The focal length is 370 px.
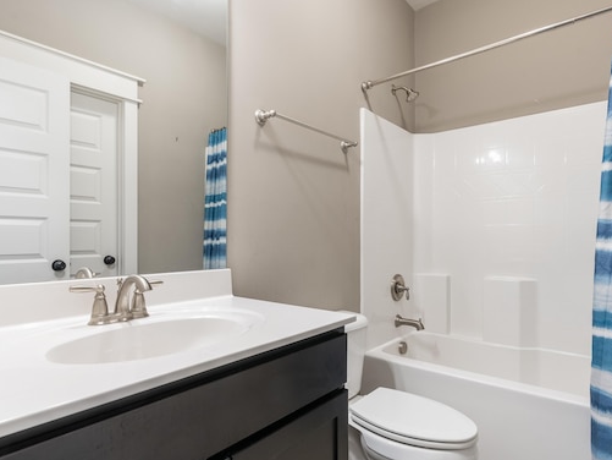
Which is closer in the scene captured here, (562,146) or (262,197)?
(262,197)

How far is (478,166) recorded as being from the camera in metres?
2.28

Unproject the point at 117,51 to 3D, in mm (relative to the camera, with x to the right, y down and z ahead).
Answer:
(-545, -514, 1089)

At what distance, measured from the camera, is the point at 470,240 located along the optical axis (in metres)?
2.29

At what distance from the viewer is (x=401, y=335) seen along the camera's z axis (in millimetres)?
2210

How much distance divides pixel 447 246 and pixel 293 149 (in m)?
1.35

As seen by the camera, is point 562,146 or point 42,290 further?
point 562,146

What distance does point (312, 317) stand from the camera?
3.14ft

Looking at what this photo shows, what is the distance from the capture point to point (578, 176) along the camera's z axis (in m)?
1.95

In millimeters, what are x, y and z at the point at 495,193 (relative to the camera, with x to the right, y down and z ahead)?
(1133, -213, 2212)

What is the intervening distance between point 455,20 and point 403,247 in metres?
1.50

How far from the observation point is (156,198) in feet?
3.87

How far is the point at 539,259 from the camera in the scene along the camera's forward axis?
2.05 metres

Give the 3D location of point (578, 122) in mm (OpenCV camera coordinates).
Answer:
(1438, -562, 1960)

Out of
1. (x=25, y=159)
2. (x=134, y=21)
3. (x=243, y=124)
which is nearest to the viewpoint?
(x=25, y=159)

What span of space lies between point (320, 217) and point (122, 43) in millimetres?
977

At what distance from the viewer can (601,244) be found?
4.26 feet

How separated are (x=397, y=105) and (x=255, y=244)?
1463 mm

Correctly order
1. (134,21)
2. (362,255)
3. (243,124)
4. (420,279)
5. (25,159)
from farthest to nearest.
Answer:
1. (420,279)
2. (362,255)
3. (243,124)
4. (134,21)
5. (25,159)

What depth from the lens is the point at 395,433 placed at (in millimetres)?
1181

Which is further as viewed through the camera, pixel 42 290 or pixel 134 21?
pixel 134 21

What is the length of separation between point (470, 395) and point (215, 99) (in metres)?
1.58

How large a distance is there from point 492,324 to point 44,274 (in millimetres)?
2151
